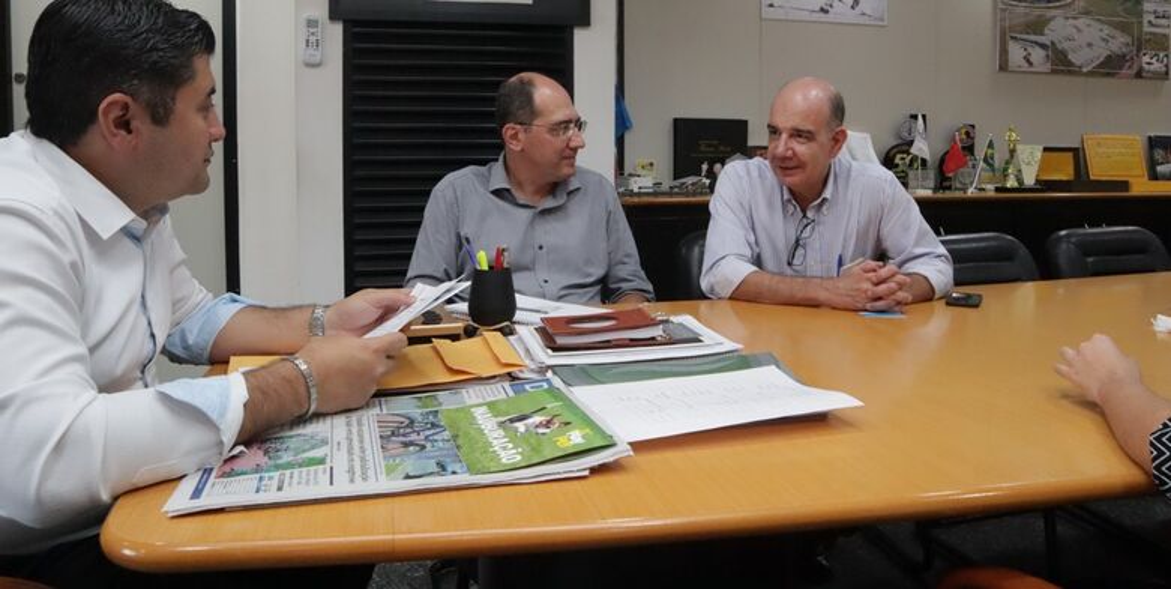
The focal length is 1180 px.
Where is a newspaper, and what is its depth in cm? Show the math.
Pixel: (412, 447)
Opposite edges: (164, 505), (601, 424)
Size in pixels = √((601 − 164)² + (505 − 424)²) = 444 px
Real size ≈ 47.7 cm
Distance from the camera = focal length × real size ÷ size in pixels = 1180 × 47.7 ÷ 444 = 126.8 cm
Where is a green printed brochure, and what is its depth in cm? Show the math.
Pixel: (521, 431)
Opposite edges: (451, 434), (604, 430)
Size in pixels = √((604 − 451)² + (434 − 430)²) = 153 px
Real size ≈ 17.0 cm
Distance from the camera = focal length × real size ÷ size in pixels = 1180 × 17.0 ÷ 153 = 131.1 cm
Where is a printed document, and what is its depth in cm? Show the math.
Pixel: (704, 401)
Opposite edges: (584, 404), (860, 401)
Size in pixels = √((860 − 584)² + (404 − 401)²) = 276 px
Real size ≈ 33.0 cm
Distance from the camera = focal length × real size ÷ size in pixels = 1180 × 33.0 ÷ 276 = 141.1 cm
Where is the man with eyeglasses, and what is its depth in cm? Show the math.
Pixel: (817, 220)
Opposite edges: (736, 163), (931, 298)
Size in pixels = √((931 − 736)² + (298 − 163)²) = 237 px
Real size ≈ 52.9 cm
Distance from the camera = focal length × real size ÷ size in pixels = 1180 × 52.9 ÷ 237 = 263.4 cm
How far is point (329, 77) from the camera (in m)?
3.275
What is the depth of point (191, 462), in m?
1.232
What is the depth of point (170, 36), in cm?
147.3
